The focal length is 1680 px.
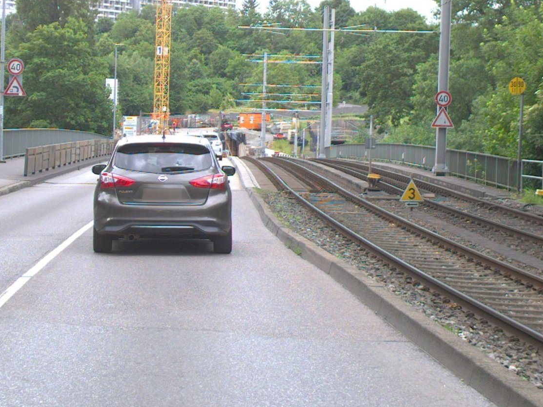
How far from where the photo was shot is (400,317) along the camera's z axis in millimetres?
13773

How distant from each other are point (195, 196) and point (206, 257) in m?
0.81

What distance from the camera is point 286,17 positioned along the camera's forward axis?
205 ft

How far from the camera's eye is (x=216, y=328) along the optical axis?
13.1 metres

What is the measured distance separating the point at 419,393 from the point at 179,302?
17.5 ft

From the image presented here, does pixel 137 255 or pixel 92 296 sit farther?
pixel 137 255

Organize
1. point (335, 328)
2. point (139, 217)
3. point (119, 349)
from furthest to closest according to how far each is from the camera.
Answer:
1. point (139, 217)
2. point (335, 328)
3. point (119, 349)

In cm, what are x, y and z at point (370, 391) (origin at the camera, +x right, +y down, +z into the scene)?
(60, 113, 1016)

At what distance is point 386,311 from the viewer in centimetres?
1451

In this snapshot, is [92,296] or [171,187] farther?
[171,187]

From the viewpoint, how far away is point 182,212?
20109 millimetres

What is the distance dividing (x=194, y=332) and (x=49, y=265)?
6.00 m

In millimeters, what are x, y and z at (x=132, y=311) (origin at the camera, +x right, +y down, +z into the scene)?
(-1190, 926, 14418)

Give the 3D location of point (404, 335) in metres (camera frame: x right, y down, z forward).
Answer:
(1.02, 1.00, 12.89)

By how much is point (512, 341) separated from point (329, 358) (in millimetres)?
3610

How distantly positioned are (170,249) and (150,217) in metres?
1.65

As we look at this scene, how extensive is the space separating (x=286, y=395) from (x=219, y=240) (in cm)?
1081

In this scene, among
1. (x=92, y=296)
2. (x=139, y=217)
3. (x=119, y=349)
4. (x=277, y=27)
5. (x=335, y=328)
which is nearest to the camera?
(x=119, y=349)

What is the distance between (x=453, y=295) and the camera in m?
18.9

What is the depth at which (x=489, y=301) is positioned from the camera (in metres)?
18.9

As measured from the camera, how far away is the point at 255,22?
61.9 metres

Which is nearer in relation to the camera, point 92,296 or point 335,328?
point 335,328

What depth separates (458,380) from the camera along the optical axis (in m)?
10.7
